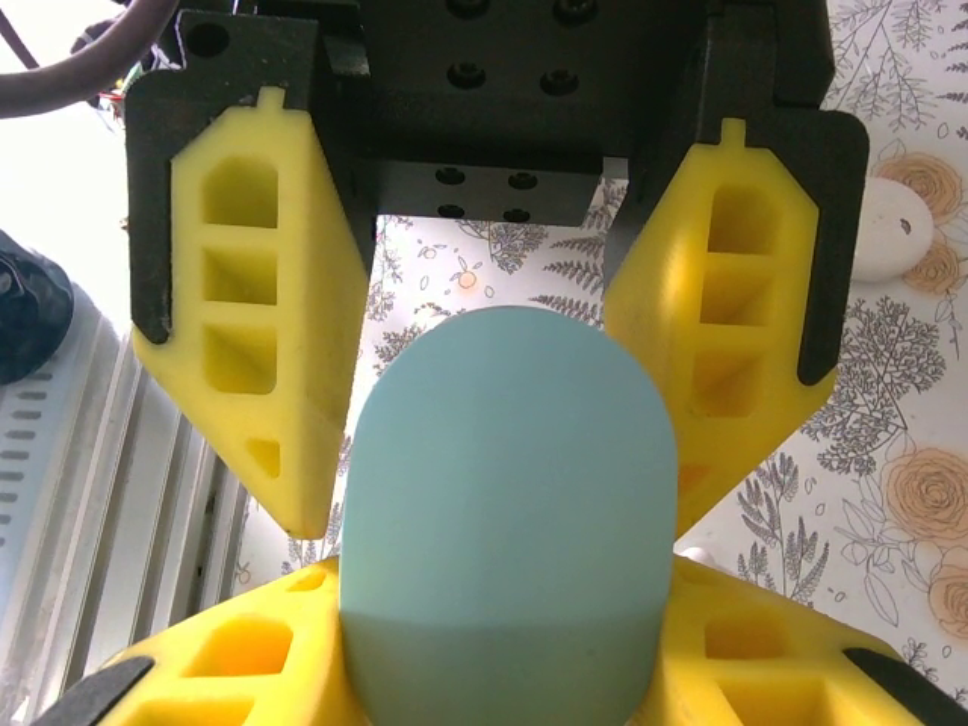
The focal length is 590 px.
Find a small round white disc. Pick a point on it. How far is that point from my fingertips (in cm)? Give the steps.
Where the fingertips would meet: at (495, 587), depth ~ 9.3 cm
Small round white disc: at (896, 233), depth ~ 25.8 cm
Forward = object depth - fingertip depth = 25.8 - 9.3 = 16.5 cm
Right of the fingertips ~ 17.9 cm
Down from the fingertips ~ -9.2 cm
Total distance = sqrt(forward**2 + right**2 + down**2) = sqrt(16.5**2 + 17.9**2 + (-9.2)**2) = 26.0 cm
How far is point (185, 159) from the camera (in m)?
0.08
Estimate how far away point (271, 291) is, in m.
0.09
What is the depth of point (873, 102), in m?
0.30
